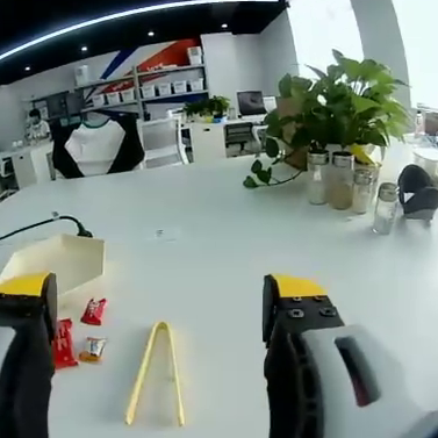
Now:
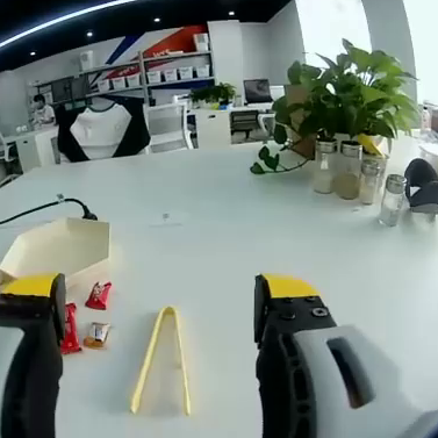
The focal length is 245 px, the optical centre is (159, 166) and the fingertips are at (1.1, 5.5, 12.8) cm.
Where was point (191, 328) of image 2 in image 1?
[184, 342]
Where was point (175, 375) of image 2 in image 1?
[168, 388]
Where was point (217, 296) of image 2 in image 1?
[211, 311]
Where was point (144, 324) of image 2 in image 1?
[138, 339]
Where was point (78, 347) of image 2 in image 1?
[74, 362]
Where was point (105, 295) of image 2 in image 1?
[100, 311]
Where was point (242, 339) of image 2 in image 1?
[237, 352]
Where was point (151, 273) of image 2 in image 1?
[145, 289]
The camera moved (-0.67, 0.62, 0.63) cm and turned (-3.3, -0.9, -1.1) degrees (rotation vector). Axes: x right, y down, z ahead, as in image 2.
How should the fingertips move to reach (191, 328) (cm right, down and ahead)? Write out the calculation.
In image 1: (184, 342)
Lens distortion: too large to triangulate
Depth by eye ≈ 23.2 cm
Right of the camera ≈ 3.6 cm
Down from the camera ≈ 18.3 cm
From the fingertips = (right, down, depth) - fingertips = (3.6, 18.3, 23.2) - (1.1, 5.5, 12.8) = (2.5, 12.8, 10.4) cm
Between the fingers? no
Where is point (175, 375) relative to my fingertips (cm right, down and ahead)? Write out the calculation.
In image 1: (168, 388)
Lens distortion: too large to triangulate
Depth by eye ≈ 17.3 cm
Right of the camera ≈ 1.5 cm
Down from the camera ≈ 20.4 cm
From the fingertips = (right, down, depth) - fingertips = (1.5, 20.4, 17.3) - (1.1, 5.5, 12.8) = (0.4, 14.9, 4.5) cm
Between the fingers? no
